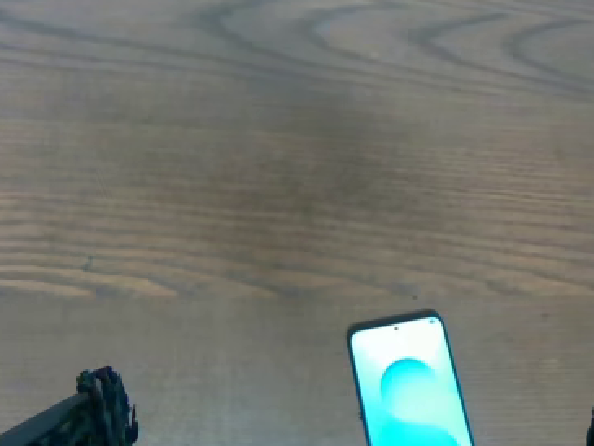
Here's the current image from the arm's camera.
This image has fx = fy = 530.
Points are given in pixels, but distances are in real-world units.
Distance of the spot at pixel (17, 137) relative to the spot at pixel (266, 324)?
about 24.8 centimeters

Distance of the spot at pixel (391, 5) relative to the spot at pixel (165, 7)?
about 21.0 centimeters

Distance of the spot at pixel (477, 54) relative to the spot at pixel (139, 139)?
about 31.7 centimeters

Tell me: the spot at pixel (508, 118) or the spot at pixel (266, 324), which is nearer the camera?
the spot at pixel (266, 324)

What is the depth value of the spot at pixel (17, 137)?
about 44.5 centimeters

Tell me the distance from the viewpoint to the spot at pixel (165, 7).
about 49.6 centimeters

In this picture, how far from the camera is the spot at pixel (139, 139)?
about 44.9 centimeters

